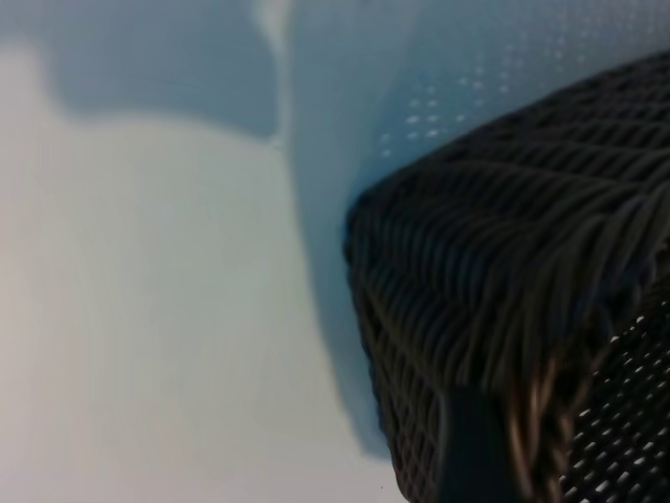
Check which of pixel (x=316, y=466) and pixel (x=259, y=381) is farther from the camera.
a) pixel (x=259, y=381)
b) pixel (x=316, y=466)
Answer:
b)
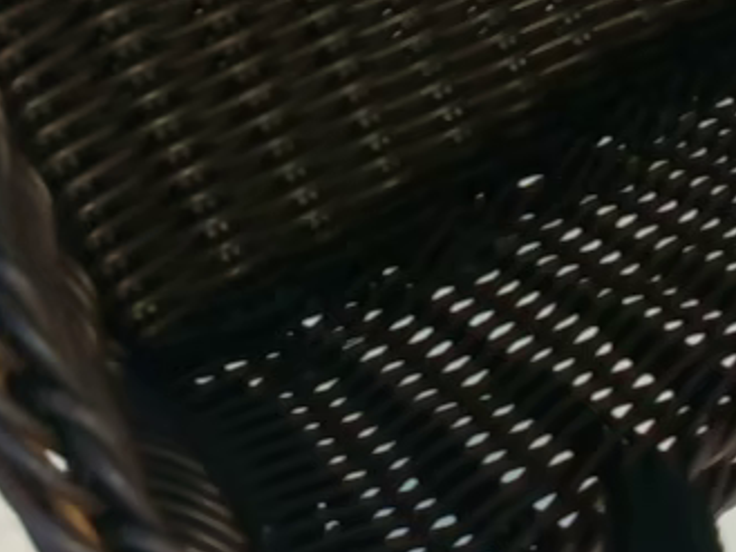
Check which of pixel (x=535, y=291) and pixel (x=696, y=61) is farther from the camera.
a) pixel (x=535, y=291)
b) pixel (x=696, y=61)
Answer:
b)
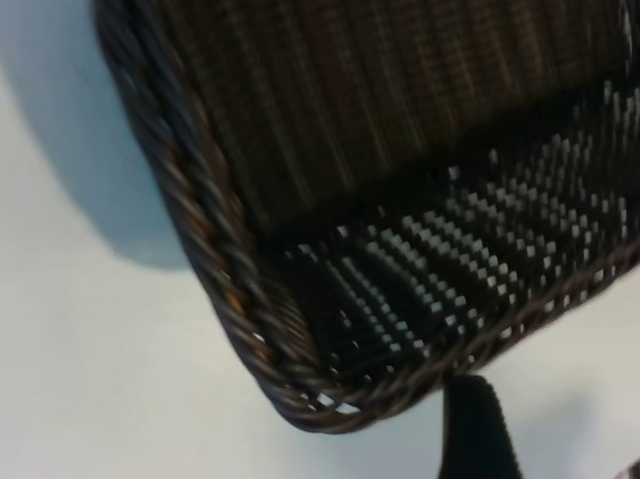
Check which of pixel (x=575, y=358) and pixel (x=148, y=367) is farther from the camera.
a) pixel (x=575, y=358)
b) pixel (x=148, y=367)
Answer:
a)
